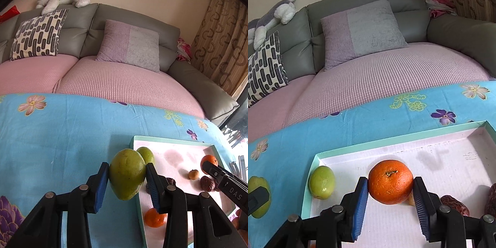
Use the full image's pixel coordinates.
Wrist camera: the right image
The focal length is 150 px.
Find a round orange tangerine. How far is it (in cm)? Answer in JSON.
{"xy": [390, 185], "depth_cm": 10.9}
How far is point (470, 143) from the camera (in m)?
0.216
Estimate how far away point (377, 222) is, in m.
0.167
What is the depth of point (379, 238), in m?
0.153
